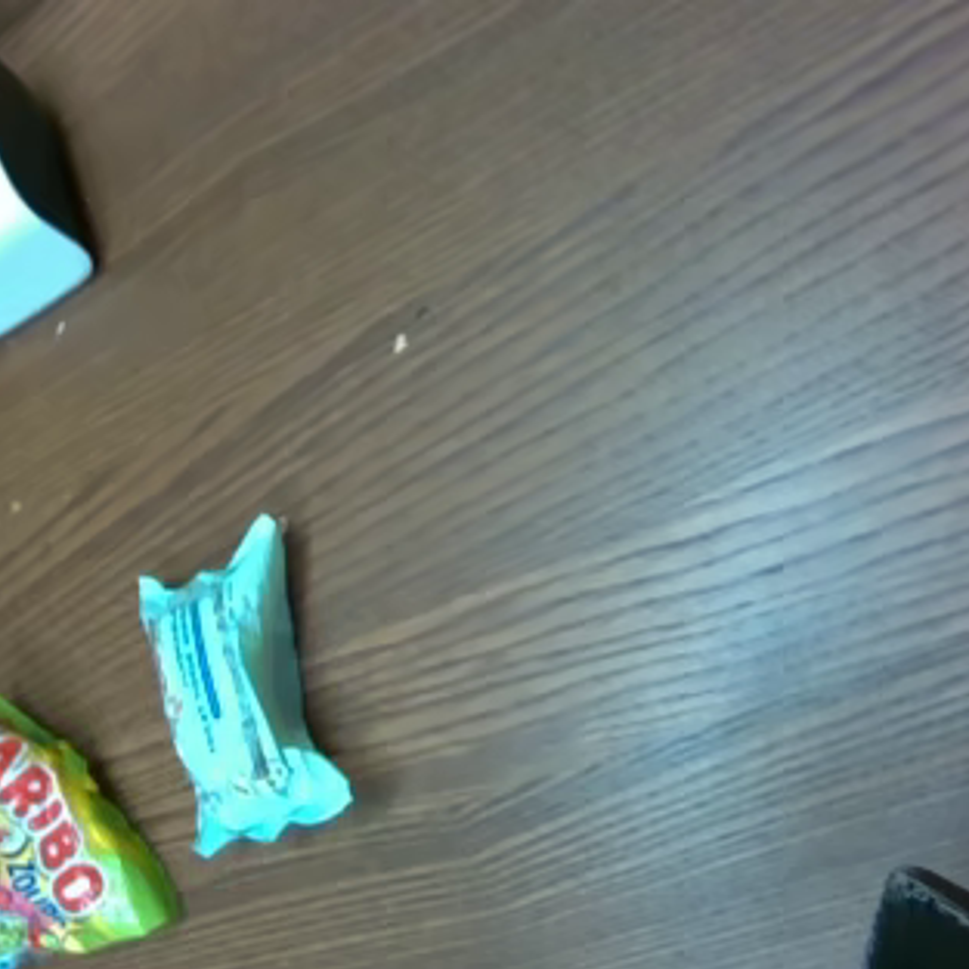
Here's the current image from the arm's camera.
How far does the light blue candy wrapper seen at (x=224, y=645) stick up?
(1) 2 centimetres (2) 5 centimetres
2
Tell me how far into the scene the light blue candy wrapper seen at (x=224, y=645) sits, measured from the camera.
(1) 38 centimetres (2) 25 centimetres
1
